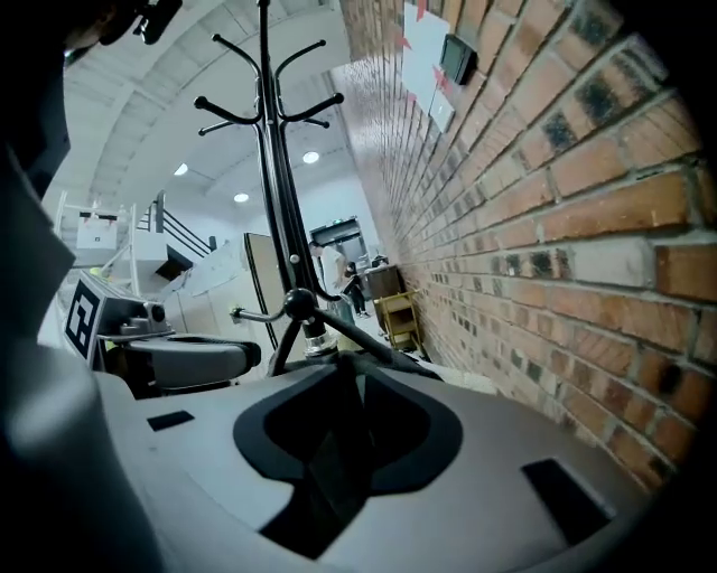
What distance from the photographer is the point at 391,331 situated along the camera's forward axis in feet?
4.86

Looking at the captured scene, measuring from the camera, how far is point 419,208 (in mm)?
775

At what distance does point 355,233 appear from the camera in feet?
15.01

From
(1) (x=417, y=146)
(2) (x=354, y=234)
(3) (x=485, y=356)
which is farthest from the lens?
(2) (x=354, y=234)

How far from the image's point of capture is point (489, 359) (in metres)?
0.44

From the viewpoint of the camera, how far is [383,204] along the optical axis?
1.81 meters

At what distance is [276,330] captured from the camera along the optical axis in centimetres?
157.1

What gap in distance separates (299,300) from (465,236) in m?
0.52

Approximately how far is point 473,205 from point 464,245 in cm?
14.6

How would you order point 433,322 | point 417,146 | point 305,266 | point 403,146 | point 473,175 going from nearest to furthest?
point 305,266 → point 473,175 → point 417,146 → point 403,146 → point 433,322

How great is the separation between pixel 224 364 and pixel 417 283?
1.33 metres

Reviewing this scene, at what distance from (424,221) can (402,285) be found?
135.5 centimetres

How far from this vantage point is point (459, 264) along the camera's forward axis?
53.8 centimetres

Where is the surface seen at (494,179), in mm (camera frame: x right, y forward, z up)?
(276, 254, 213)

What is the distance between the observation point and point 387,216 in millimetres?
1832

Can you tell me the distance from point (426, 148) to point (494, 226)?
1.254ft

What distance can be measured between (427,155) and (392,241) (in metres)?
1.50

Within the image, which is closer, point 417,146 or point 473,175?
point 473,175

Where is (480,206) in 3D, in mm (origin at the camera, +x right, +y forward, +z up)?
(295, 336, 189)

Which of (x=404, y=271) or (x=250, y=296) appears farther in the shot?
(x=404, y=271)

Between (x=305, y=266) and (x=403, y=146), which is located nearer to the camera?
(x=305, y=266)

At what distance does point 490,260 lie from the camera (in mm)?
362

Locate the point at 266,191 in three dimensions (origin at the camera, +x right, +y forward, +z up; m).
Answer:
(-0.139, 0.219, 0.140)
